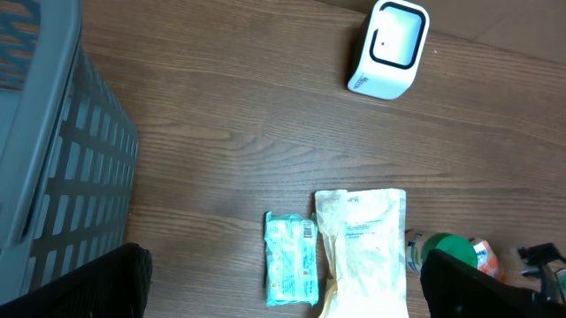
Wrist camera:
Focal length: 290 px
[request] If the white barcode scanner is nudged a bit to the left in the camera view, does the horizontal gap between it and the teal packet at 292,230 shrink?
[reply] Yes.
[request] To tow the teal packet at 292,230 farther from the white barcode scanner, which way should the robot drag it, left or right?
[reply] Left.
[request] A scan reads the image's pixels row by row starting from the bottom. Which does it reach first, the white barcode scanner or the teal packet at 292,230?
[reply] The teal packet.
